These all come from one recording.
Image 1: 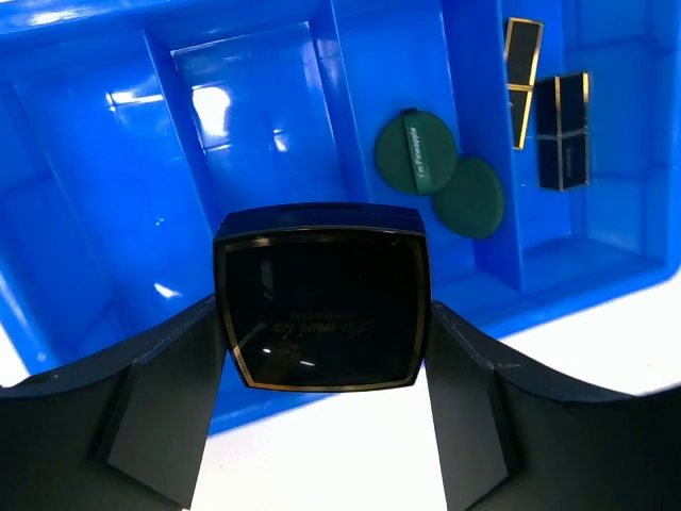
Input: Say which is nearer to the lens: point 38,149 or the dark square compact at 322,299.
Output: the dark square compact at 322,299
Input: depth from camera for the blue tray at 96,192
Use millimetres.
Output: about 238 mm
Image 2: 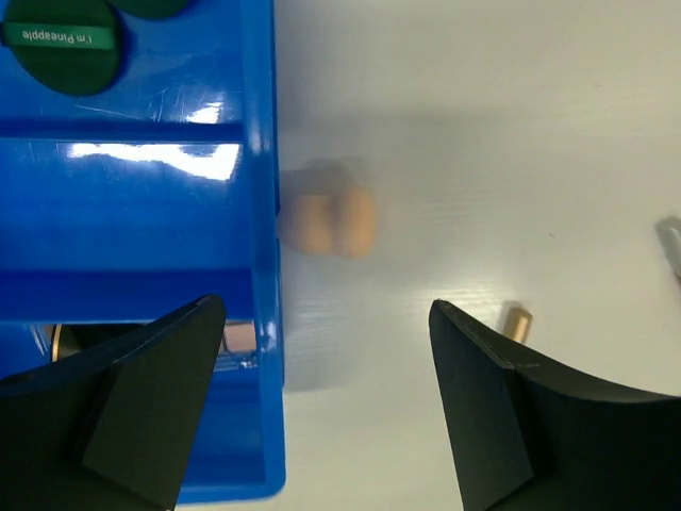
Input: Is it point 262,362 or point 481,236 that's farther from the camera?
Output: point 481,236
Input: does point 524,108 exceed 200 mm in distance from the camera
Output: yes
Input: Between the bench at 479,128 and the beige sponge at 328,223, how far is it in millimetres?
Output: about 103 mm
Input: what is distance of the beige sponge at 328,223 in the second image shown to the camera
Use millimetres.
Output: about 251 mm
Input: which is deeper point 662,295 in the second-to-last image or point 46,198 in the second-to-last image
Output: point 662,295 in the second-to-last image
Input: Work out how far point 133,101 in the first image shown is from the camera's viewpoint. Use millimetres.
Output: about 228 mm
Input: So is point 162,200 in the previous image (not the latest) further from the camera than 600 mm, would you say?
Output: no
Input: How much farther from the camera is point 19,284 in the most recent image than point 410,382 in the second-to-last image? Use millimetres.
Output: 95 mm
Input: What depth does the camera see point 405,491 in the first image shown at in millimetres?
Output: about 362 mm
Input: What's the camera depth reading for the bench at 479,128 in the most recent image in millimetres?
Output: about 240 mm
